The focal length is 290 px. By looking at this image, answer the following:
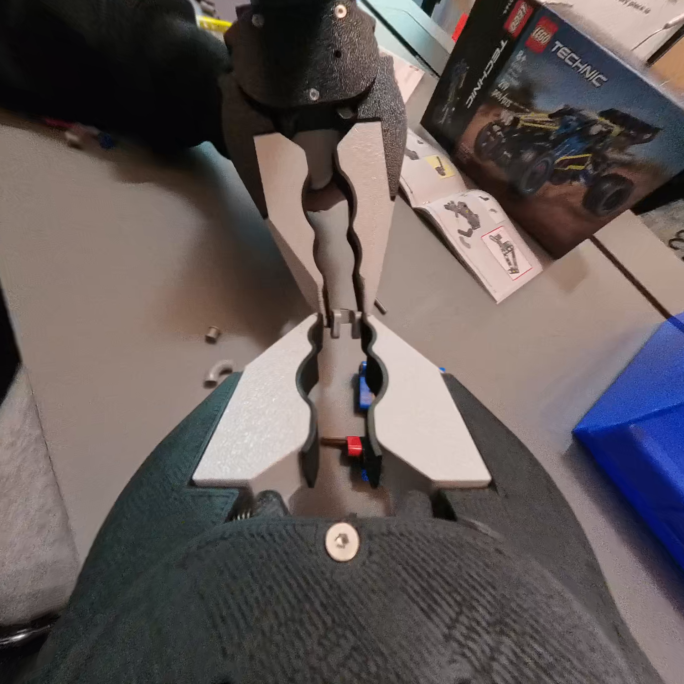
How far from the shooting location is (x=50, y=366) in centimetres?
15.7

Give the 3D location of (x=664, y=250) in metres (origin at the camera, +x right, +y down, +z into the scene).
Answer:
(0.502, -0.142, 0.446)

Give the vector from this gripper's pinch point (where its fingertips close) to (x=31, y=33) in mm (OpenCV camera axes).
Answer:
(-201, -185, 33)

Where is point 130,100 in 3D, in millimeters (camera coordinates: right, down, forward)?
(-158, -180, 214)

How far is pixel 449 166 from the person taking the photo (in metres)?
0.35

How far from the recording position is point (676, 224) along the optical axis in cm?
142.6

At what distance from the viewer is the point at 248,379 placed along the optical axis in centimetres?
9.1

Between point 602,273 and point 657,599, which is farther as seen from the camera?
point 602,273

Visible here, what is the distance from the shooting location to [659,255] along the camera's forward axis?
1.424 ft

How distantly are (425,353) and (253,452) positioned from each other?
0.19 meters

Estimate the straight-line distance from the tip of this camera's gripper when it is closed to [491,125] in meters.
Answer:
0.34

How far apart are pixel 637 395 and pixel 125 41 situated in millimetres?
441

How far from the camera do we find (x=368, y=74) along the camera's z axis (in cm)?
14.3

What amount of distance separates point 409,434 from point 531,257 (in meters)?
0.35

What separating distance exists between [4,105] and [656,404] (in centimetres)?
51.4

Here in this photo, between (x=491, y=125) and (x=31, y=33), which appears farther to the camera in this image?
(x=491, y=125)

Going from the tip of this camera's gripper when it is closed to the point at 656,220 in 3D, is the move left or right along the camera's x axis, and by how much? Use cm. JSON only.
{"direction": "right", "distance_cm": 162.6}

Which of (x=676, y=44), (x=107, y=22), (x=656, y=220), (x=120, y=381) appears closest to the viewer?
(x=120, y=381)

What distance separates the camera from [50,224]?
0.19 meters

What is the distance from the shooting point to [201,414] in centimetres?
7.9

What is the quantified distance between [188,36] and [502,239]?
325 mm

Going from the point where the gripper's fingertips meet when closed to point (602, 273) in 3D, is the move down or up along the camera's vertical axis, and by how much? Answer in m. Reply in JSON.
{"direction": "up", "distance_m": 0.072}

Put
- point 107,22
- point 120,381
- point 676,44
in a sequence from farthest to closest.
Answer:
1. point 676,44
2. point 107,22
3. point 120,381

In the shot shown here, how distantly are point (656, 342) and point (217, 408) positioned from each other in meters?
0.43

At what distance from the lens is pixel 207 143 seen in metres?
0.27

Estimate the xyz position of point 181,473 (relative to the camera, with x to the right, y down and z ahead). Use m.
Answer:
(-0.036, 0.029, 0.064)
